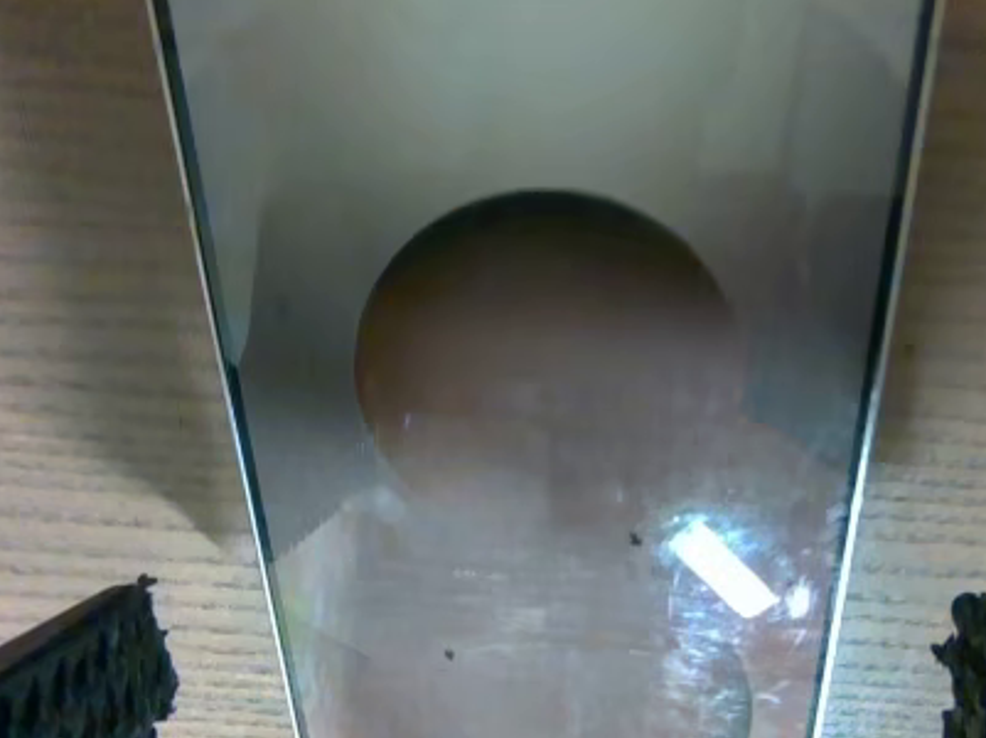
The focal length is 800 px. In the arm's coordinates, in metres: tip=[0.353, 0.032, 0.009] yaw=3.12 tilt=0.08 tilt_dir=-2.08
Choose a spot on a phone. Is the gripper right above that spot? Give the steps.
Phone: pixel (547, 124)
Going straight down, the gripper lands at: (564, 549)
Error right in the picture ~ -0.002 m
Error up in the picture ~ 0.058 m
Picture right, in the arm's axes = (cos(yaw), sin(yaw)) = (cos(3.12), sin(3.12)) = (-1.000, 0.022)
Picture up, in the arm's axes = (-sin(yaw), cos(yaw)) = (-0.022, -1.000)
Move = error right * picture right + error up * picture up = -0.002 * (-1.000, 0.022) + 0.058 * (-0.022, -1.000) = (0.001, -0.058) m
Target = tip + move = (0.353, 0.032) + (0.001, -0.058) = (0.354, -0.026) m
Distance to move = sqrt(0.001**2 + (-0.058)**2) = 0.058 m
Lined up (within 0.02 m)? 0.058 >= 0.02, so no
